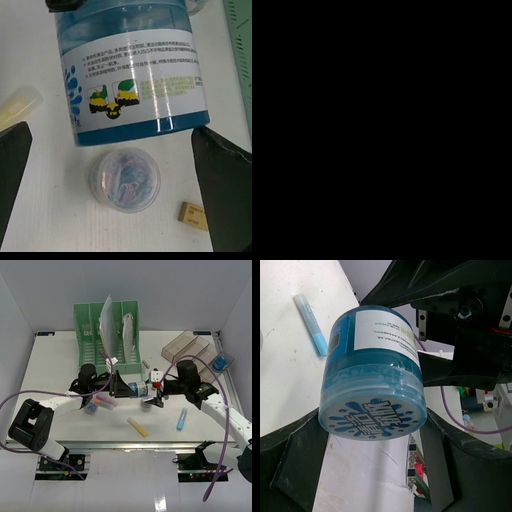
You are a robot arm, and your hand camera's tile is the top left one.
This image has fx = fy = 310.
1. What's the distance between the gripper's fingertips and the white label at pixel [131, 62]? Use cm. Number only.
4.4
